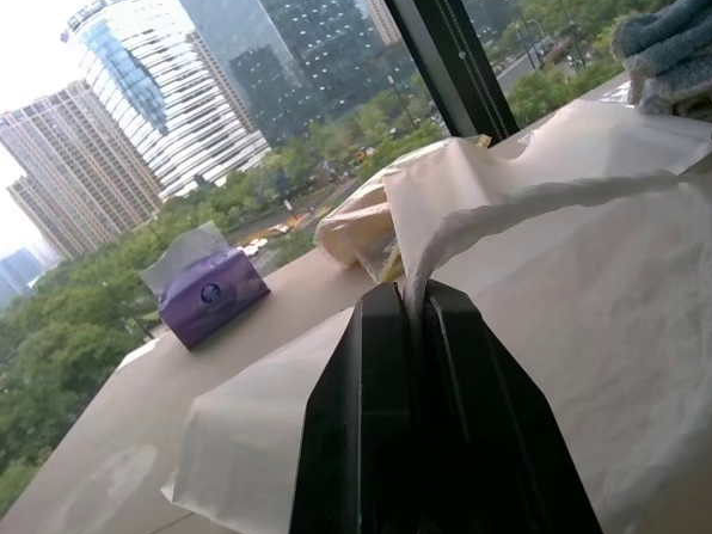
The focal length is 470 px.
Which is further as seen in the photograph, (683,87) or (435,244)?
(683,87)

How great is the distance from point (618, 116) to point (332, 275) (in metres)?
0.317

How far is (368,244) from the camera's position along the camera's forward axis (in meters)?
0.472

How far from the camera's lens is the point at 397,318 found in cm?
7.6

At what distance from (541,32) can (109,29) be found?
3.006 ft

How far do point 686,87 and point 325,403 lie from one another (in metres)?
0.400

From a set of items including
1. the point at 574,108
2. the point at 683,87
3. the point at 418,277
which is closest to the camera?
the point at 418,277

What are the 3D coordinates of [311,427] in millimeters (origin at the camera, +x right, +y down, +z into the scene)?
(-6, 22, 64)

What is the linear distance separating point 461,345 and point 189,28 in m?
1.080

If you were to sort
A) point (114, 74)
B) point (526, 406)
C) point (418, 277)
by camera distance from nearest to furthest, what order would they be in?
point (526, 406)
point (418, 277)
point (114, 74)

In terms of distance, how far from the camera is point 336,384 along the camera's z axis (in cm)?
6.8

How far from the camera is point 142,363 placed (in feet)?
2.089

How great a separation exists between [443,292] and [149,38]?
3.525ft

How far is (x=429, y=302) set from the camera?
0.083m

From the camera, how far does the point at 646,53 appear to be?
364mm

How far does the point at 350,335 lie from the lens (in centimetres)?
7.6

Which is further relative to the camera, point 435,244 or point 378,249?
point 378,249

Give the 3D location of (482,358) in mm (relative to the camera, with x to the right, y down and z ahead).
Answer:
(18, 13, 68)

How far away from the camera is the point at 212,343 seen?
55.1 centimetres

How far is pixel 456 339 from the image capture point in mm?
71

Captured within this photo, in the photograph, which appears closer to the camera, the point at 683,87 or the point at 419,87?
the point at 683,87

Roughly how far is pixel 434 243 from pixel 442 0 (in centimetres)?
93.5

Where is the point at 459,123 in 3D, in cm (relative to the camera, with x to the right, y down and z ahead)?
(22.1, -30.6, 99.6)
